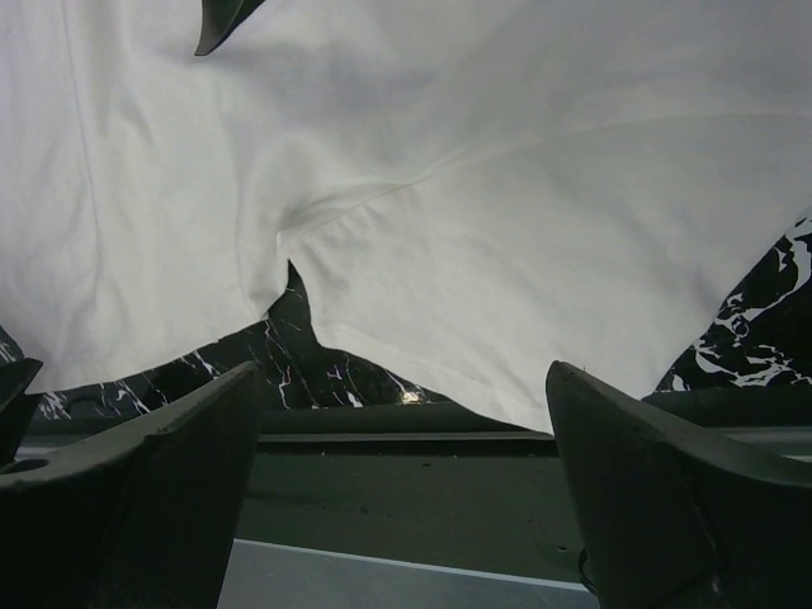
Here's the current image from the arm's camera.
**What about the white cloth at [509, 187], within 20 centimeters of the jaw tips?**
Yes.

